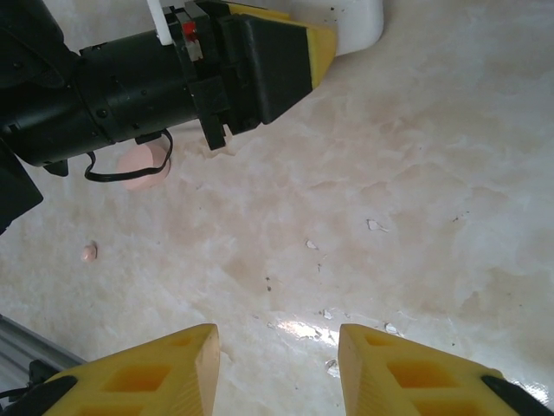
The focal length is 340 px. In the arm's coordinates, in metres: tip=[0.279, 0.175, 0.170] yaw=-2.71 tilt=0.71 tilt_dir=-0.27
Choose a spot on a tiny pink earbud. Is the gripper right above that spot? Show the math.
Tiny pink earbud: pixel (89, 252)
Going straight down, the gripper lands at: (408, 260)
Error right in the image ~ -0.369 m
Error up in the image ~ -0.019 m, after correcting for the viewing angle (in raw pixels, the point is above the landing spot)
Image right, in the arm's axes = (cos(yaw), sin(yaw)) = (cos(-2.71), sin(-2.71)) = (-0.908, -0.418)
Image up, in the arm's axes = (-sin(yaw), cos(yaw)) = (0.418, -0.908)
Move = error right * image right + error up * image up = -0.369 * (-0.908, -0.418) + (-0.019) * (0.418, -0.908) = (0.327, 0.171) m
Goal = tip + move = (0.279, 0.175) + (0.327, 0.171) = (0.606, 0.346) m
Length of the move = sqrt(0.327**2 + 0.171**2) = 0.369 m
Lined up (within 0.02 m)? 0.369 >= 0.02, so no
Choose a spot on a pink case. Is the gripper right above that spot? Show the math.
Pink case: pixel (139, 159)
Going straight down, the gripper lands at: (408, 260)
Error right in the image ~ -0.244 m
Error up in the image ~ 0.082 m
Image right, in the arm's axes = (cos(yaw), sin(yaw)) = (cos(-2.71), sin(-2.71)) = (-0.908, -0.418)
Image up, in the arm's axes = (-sin(yaw), cos(yaw)) = (0.418, -0.908)
Move = error right * image right + error up * image up = -0.244 * (-0.908, -0.418) + 0.082 * (0.418, -0.908) = (0.256, 0.028) m
Goal = tip + move = (0.279, 0.175) + (0.256, 0.028) = (0.535, 0.203) m
Length of the move = sqrt(0.256**2 + 0.028**2) = 0.258 m
Lined up (within 0.02 m)? 0.258 >= 0.02, so no
